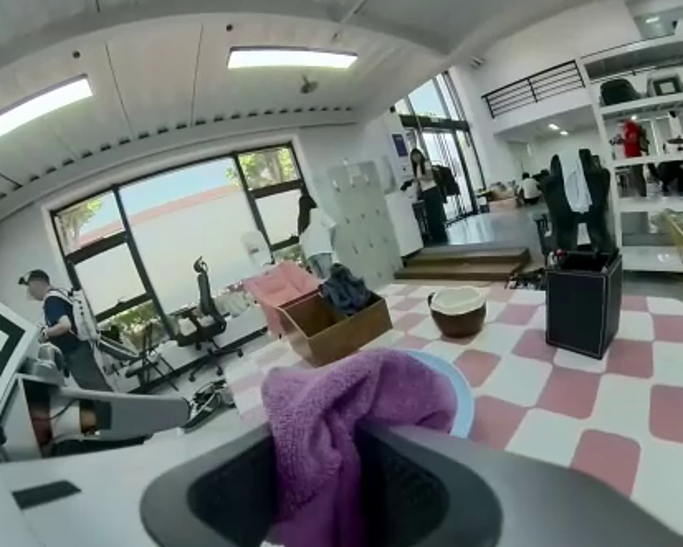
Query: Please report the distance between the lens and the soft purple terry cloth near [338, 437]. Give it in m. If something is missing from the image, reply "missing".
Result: 0.08 metres
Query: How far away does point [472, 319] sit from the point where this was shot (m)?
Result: 0.39 metres
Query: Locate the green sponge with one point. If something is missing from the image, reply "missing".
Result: missing
